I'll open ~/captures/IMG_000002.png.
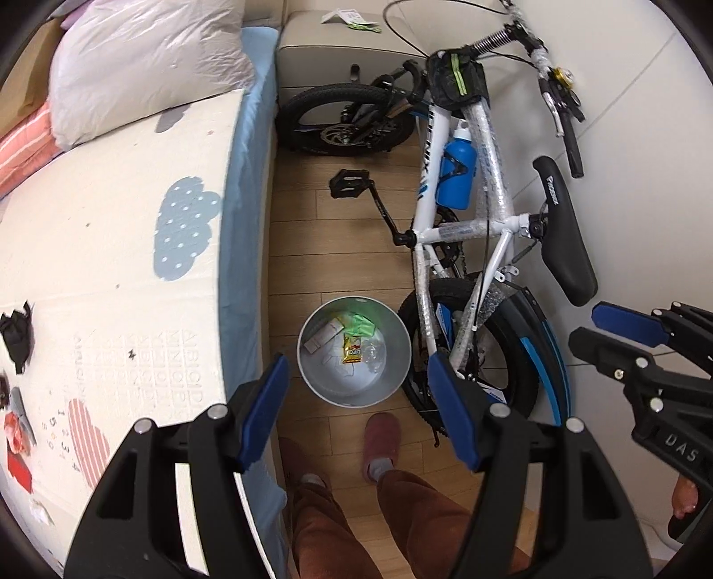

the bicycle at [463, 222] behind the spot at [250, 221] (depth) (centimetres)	7.5
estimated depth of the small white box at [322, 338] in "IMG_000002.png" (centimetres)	75.0
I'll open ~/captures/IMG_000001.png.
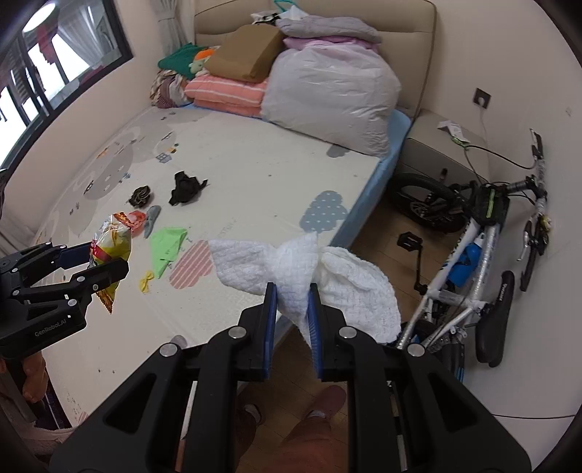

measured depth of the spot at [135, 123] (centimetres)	120.0
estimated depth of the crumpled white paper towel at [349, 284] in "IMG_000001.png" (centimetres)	12.7
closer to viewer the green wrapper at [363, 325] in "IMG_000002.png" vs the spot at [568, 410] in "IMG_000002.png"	spot at [568, 410] in "IMG_000002.png"
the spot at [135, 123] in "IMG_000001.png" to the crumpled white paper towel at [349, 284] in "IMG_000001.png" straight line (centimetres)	181.3
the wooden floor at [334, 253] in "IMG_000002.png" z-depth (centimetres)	86.2
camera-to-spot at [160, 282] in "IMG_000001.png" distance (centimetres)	55.3
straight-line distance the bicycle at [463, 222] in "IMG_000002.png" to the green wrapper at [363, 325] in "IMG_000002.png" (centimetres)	41.5
